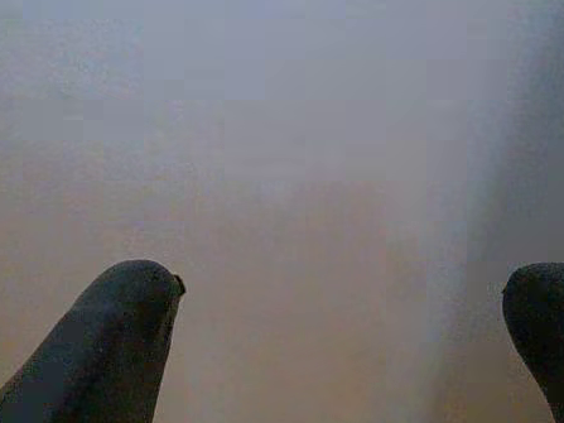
Question: How far off is point x=222, y=128 from whoever took this picture? No need to be exact. Spell it out.
Answer: eleven inches

Question: Could you estimate how far point x=322, y=322 is from the camera? No need to be exact. Spell it out.
Answer: fourteen inches

Question: I want to know how far point x=326, y=245 is from the camera. No need to be exact. Spell it out.
Answer: twelve inches

